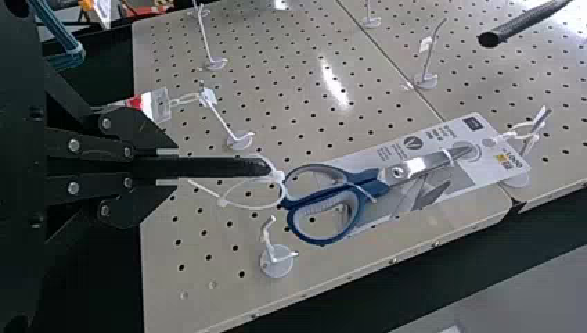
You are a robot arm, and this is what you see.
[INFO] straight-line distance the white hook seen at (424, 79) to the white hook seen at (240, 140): 0.28m
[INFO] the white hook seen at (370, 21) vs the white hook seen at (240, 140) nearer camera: the white hook seen at (240, 140)
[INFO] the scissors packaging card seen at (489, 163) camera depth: 0.26m
